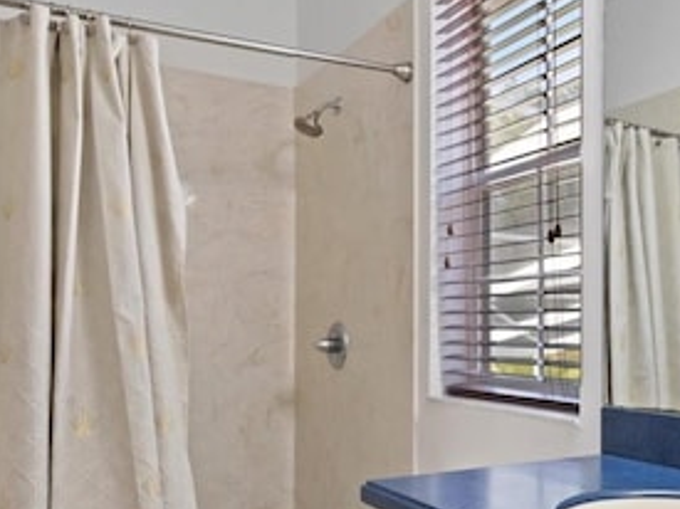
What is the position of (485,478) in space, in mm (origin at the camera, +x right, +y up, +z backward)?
(240, -367, -1209)

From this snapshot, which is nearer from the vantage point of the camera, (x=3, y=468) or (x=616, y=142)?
(x=616, y=142)

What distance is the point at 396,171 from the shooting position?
2281 mm

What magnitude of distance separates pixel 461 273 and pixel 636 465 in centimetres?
79

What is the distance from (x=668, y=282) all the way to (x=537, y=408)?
469mm

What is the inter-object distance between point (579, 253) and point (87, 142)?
3.99 feet

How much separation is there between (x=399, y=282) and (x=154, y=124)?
0.76m

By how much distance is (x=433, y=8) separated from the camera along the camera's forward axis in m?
2.12

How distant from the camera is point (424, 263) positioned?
211 cm

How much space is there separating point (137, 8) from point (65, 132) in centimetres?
115

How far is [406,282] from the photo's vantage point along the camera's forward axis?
7.14 feet

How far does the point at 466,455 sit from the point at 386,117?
104cm

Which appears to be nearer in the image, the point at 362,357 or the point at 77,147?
the point at 77,147

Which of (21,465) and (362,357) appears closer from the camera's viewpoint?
(21,465)

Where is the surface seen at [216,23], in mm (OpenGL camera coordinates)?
(-440, 851, -3095)

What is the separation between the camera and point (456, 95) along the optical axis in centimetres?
205

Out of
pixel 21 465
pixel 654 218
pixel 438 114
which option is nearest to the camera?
pixel 654 218

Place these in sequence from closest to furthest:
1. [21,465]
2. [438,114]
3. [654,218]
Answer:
1. [654,218]
2. [21,465]
3. [438,114]

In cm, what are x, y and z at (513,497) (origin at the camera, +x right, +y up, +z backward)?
(25, -36, -107)

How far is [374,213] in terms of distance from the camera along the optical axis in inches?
94.6

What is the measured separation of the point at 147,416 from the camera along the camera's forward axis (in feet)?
6.11

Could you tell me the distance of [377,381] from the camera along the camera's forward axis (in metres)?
2.33

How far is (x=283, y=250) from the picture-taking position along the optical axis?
3.05 metres
